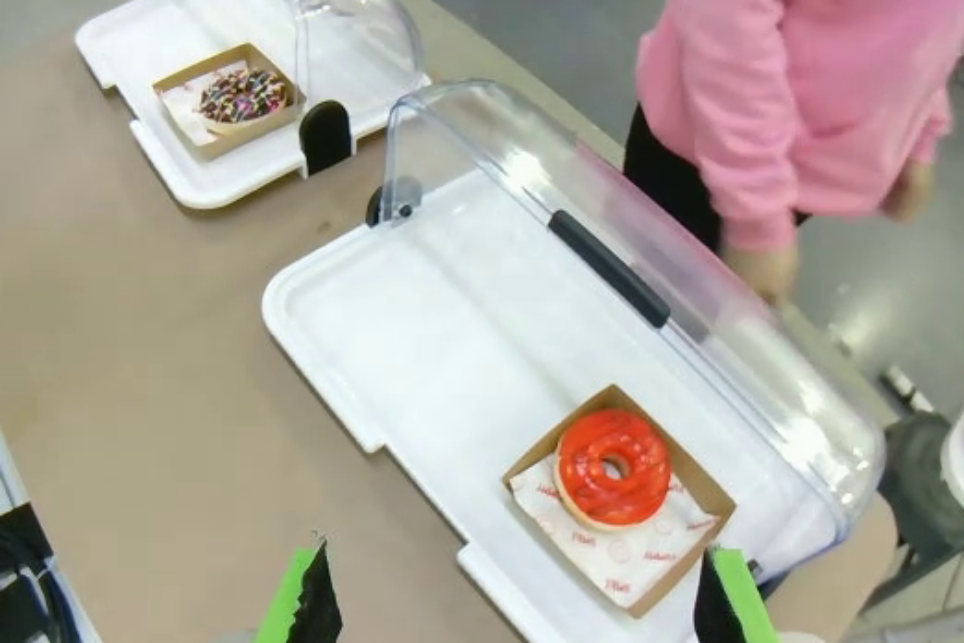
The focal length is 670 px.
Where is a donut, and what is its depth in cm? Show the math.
Location: (610, 455)
Edge pixels: (603, 410), (621, 527)
Size in the image = √((621 - 603)² + (527 - 410)²) = 118 px
Actual size ≈ 9.2 cm
Distance = focal length × actual size / size in the image = 670 × 9.2 / 118 = 52.2 cm
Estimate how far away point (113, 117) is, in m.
0.639
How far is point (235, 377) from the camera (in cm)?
52.0
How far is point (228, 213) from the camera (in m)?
0.595
